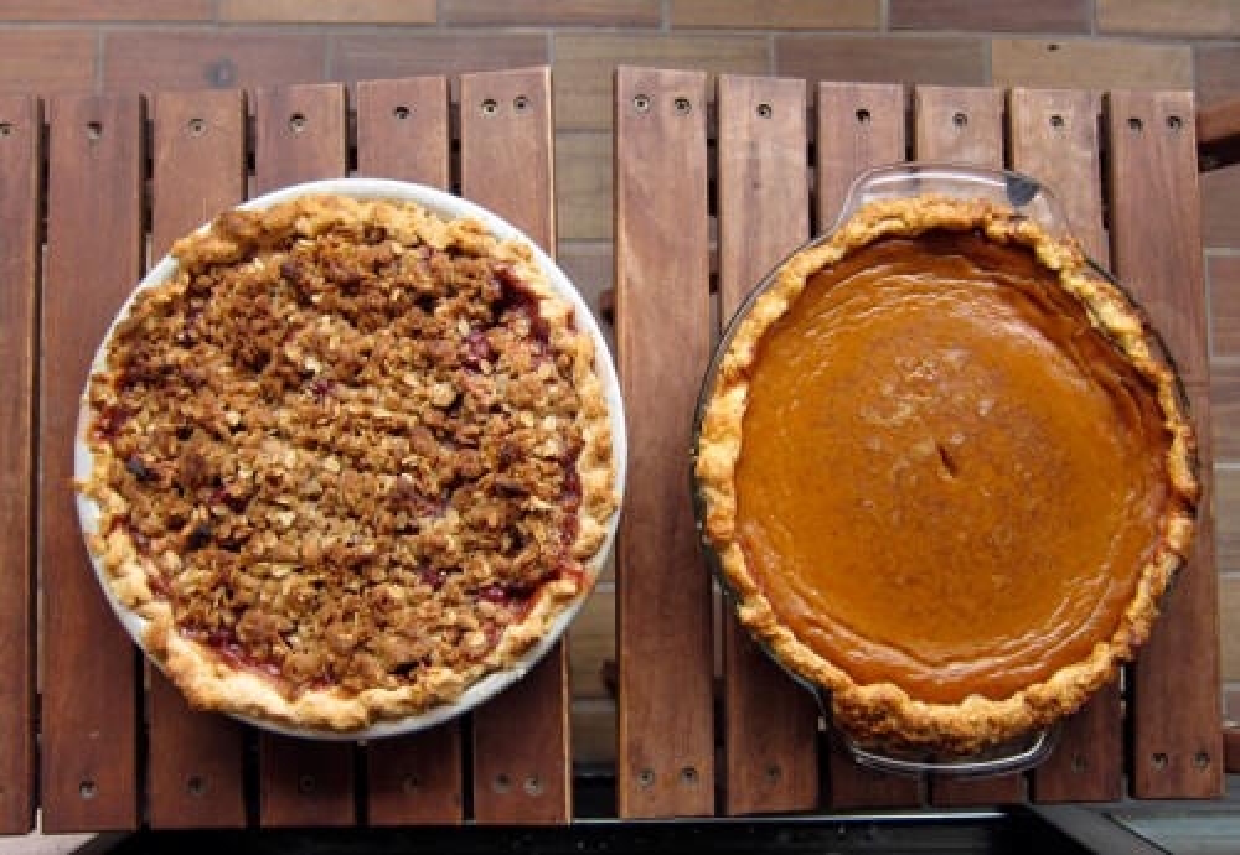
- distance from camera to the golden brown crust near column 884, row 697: 88.7 centimeters
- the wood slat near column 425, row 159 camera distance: 97.9 centimeters
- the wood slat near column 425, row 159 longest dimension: 36.2 centimeters
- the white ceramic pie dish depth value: 90.8 centimeters
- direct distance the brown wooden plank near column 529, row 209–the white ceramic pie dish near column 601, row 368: 10.9 centimeters
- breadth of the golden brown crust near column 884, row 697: 25.0 centimeters
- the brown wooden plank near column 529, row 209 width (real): 5.0 centimeters
